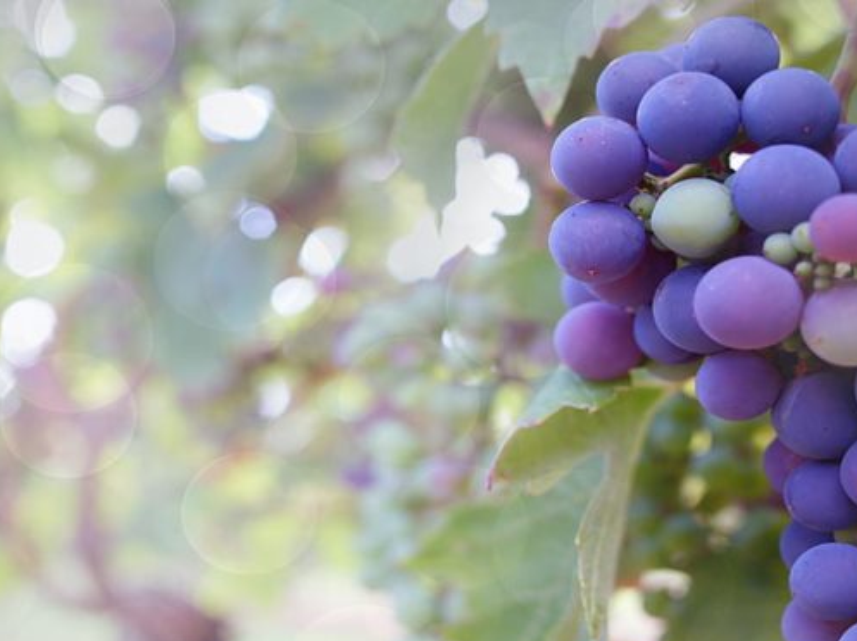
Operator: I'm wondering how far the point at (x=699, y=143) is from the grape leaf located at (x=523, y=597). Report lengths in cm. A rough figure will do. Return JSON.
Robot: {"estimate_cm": 14}
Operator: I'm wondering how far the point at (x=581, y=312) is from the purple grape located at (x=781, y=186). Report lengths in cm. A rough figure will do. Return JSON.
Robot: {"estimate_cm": 5}
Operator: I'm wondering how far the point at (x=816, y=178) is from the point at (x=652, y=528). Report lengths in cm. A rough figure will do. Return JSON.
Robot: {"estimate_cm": 17}
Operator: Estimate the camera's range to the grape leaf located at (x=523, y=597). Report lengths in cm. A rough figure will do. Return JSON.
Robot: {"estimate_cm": 41}
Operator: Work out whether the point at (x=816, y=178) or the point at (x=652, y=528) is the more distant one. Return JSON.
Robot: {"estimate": "point at (x=652, y=528)"}
